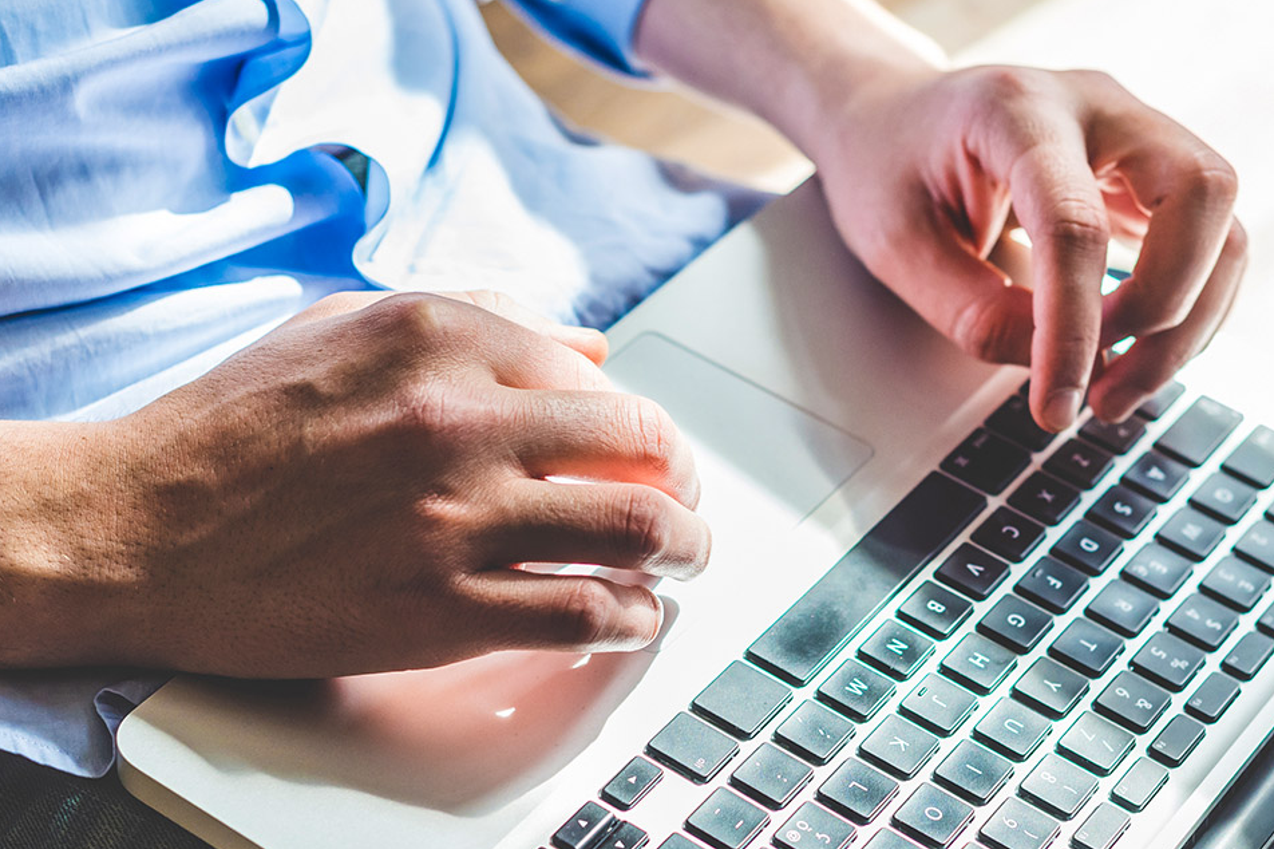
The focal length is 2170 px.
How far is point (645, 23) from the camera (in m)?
0.81
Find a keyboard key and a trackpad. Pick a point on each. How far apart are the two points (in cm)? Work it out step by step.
Keyboard key: pixel (867, 579), depth ≈ 61.1 cm
Trackpad: pixel (742, 433), depth ≈ 65.9 cm
Gap across the image ≈ 5.6 cm
Depth gap = 65.9 − 61.1 = 4.8 cm
Total distance = √(gap across the image² + depth gap²) = √(5.6² + 4.8²) = 7.4 cm
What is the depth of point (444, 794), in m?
0.55
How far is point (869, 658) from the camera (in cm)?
58.8
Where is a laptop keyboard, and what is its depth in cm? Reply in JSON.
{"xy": [960, 725], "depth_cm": 57.5}
